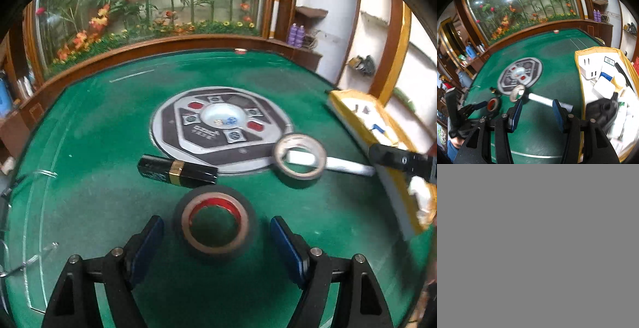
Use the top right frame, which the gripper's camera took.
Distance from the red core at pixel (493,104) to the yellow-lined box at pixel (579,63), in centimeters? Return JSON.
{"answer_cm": 27.1}
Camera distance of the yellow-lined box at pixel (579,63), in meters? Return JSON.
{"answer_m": 0.166}
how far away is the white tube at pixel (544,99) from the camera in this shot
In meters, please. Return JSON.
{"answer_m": 0.172}
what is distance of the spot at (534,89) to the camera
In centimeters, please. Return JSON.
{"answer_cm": 21.3}
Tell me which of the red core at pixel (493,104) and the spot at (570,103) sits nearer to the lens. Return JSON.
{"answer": "spot at (570,103)"}
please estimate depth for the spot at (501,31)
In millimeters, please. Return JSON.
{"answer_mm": 1019}
